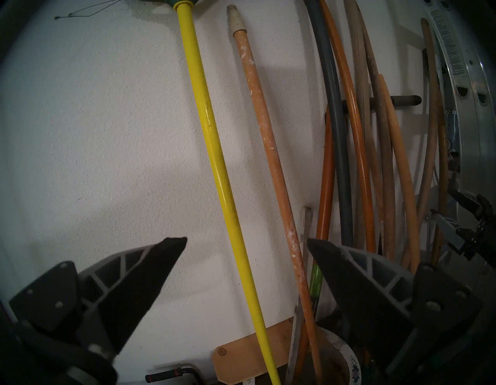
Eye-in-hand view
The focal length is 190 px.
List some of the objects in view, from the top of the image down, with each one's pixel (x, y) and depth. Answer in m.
- yellow pole: [183, 9]; 0.250 m
- black handle: [399, 101]; 0.497 m
- orange wooden handle: [400, 155]; 0.390 m
- orange wooden handle: [362, 165]; 0.404 m
- white bucket: [344, 355]; 0.499 m
- wooden board: [234, 362]; 0.521 m

